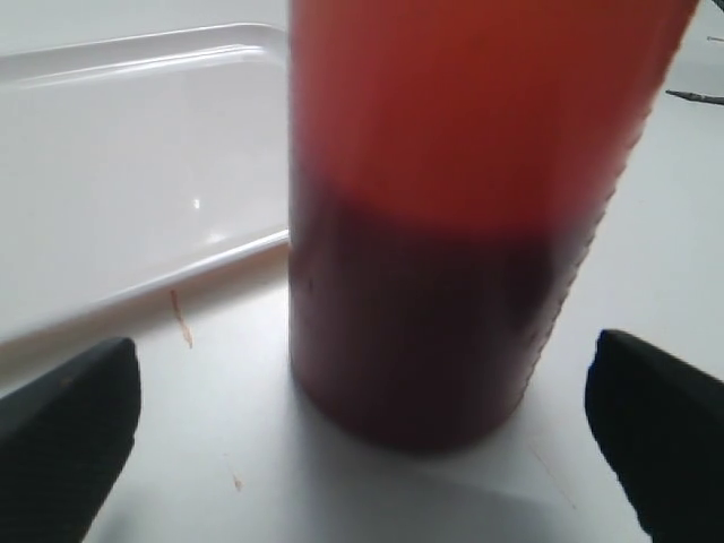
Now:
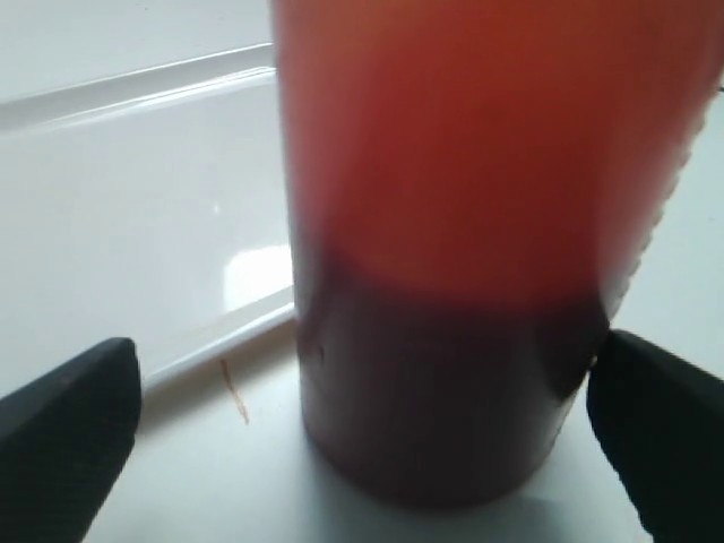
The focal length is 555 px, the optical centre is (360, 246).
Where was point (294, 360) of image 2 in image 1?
[241, 295]
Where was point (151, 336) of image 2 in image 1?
[107, 269]
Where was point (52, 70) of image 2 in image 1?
[34, 35]
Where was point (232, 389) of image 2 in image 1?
[179, 318]
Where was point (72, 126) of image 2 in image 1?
[49, 85]
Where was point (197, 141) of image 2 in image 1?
[169, 106]
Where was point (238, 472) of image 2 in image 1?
[178, 384]
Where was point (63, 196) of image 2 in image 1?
[34, 145]
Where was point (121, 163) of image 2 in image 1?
[93, 120]
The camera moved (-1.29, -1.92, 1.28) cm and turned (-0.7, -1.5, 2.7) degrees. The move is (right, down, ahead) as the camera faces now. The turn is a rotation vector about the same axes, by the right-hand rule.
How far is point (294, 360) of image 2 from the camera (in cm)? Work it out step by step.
In image 1: (241, 295)
Lens distortion: small
Without the rotation = (241, 295) rotated by (0.7, 1.5, -2.7) degrees = (258, 293)
Parallax in y = 293 - 360 = -67 px
Pixels from centre = 293 - 246 = 47 px
Depth = (focal length * move down - pixels from centre * move ahead) / parallax = (555 * (-1.92) - 47 * 1.28) / (-67) = (-1065.6 - 60.16) / (-67) = -1125.76 / (-67) = 16.8 cm
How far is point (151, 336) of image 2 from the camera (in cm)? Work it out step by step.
In image 1: (107, 269)
Lens distortion: small
Without the rotation = (107, 269) rotated by (0.7, 1.5, -2.7) degrees = (126, 273)
Parallax in y = 273 - 336 = -63 px
Pixels from centre = 273 - 246 = 27 px
Depth = (focal length * move down - pixels from centre * move ahead) / parallax = (555 * (-1.92) - 27 * 1.28) / (-63) = (-1065.6 - 34.56) / (-63) = -1100.16 / (-63) = 17.5 cm
